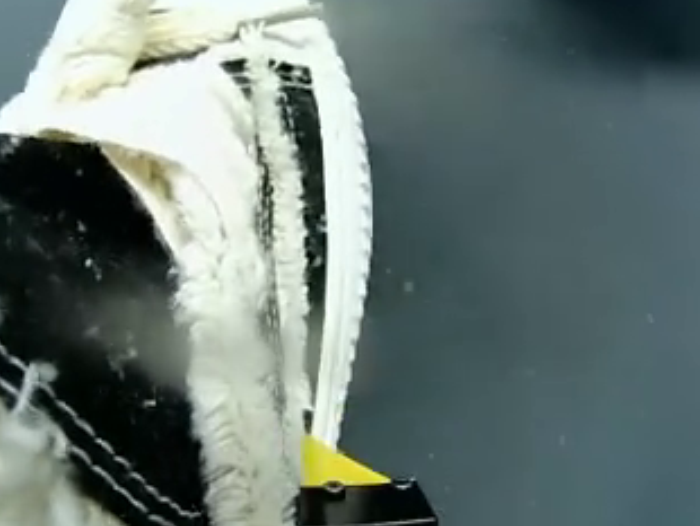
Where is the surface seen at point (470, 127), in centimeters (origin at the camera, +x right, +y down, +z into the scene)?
(4.5, -4.9, 16.7)

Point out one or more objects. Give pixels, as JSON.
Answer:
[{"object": "shoe", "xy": [127, 251]}, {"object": "fleece-lined collar", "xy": [240, 479]}]

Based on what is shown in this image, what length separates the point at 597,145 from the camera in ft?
0.572

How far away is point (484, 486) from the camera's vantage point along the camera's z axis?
167mm

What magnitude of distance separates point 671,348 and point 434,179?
0.137 metres

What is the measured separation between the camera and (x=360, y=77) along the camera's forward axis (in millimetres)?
162

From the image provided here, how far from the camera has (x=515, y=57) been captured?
0.559 feet

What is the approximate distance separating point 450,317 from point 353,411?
47mm

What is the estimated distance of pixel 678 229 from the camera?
180 millimetres

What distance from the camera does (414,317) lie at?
0.537 feet

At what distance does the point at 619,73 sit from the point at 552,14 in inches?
1.57

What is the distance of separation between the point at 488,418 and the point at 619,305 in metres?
0.072

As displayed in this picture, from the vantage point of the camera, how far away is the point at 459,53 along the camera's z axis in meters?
0.167

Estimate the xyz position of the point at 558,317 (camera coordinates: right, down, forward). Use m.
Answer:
(0.081, 0.020, 0.171)

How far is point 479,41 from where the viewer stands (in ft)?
0.553
